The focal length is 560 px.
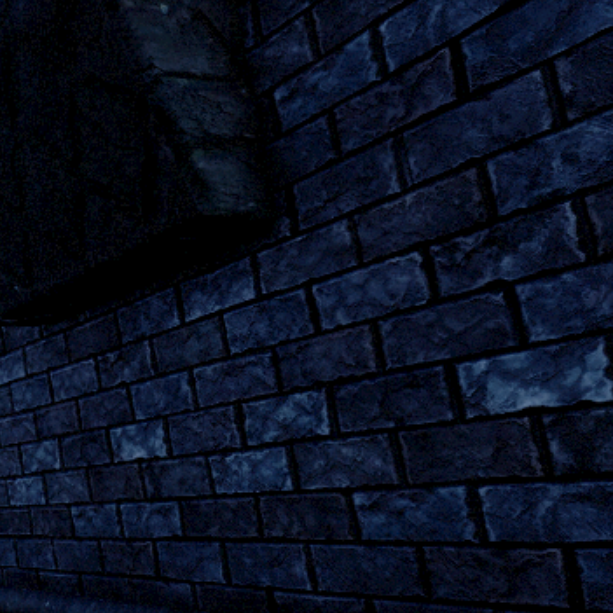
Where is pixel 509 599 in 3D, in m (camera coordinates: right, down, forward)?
(0.48, 0.70, 1.27)

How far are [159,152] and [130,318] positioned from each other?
2.79 feet

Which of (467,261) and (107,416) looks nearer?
(467,261)

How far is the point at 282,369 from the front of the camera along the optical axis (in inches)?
67.0

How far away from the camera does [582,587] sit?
117cm

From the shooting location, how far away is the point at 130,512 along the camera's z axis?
218 centimetres

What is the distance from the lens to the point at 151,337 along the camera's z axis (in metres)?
2.09

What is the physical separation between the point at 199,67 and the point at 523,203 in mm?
951

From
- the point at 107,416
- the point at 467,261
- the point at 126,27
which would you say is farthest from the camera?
the point at 107,416

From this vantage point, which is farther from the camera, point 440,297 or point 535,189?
point 440,297

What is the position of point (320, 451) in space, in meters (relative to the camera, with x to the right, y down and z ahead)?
(0.04, 0.43, 1.61)

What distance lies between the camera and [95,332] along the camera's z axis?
2313 mm

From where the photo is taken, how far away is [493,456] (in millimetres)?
1298

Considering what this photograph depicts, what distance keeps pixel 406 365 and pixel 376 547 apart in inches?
20.3

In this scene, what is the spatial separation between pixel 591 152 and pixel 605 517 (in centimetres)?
78

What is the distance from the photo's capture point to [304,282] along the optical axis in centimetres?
165

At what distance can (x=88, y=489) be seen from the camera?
2.36 meters

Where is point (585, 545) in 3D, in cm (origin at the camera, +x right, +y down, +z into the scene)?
(61, 53, 117)

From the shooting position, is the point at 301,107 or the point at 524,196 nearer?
the point at 524,196

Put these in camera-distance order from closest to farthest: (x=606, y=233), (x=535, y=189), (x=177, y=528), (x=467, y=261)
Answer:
(x=606, y=233), (x=535, y=189), (x=467, y=261), (x=177, y=528)

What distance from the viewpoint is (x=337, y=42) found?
1580 mm

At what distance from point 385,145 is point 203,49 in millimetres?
595

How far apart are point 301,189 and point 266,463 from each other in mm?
848
